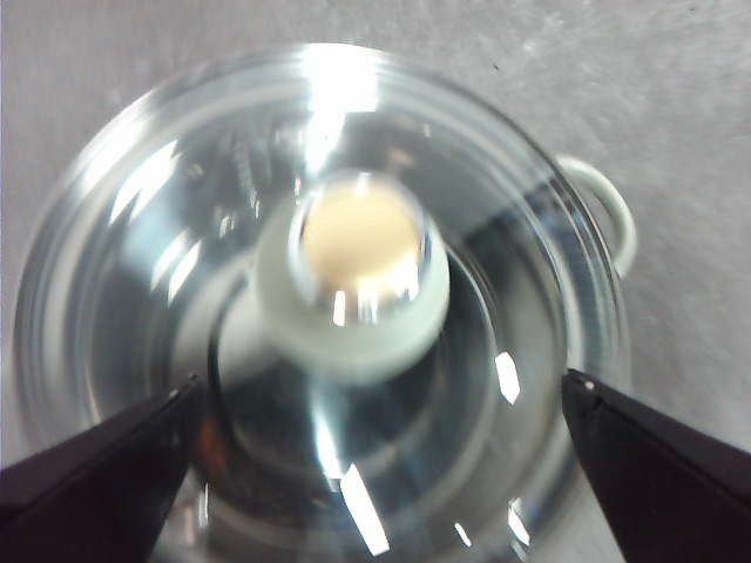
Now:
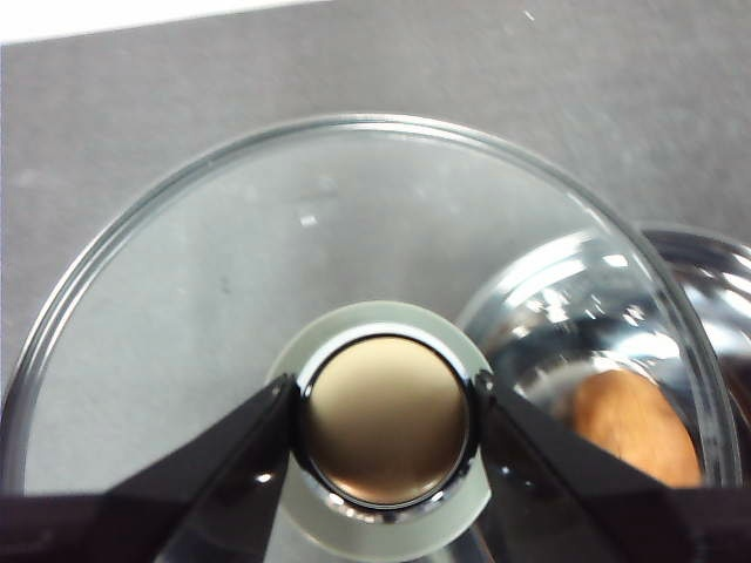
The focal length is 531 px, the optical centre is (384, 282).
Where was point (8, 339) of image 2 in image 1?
out of view
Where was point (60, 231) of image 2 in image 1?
out of view
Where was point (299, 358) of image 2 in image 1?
moved
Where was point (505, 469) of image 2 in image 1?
on the gripper
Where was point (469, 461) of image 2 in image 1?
moved
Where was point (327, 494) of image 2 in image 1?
moved
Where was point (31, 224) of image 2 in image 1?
out of view
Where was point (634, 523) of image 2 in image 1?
on the gripper
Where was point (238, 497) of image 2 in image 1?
on the gripper
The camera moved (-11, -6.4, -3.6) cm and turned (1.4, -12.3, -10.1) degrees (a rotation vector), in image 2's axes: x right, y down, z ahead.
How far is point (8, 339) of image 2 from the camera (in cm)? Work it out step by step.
Match in image 1: out of view, so can't triangulate
Depth by eye: about 42.3 cm
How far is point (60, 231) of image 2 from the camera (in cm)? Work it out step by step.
Match in image 1: out of view, so can't triangulate
Depth by eye: about 45.7 cm
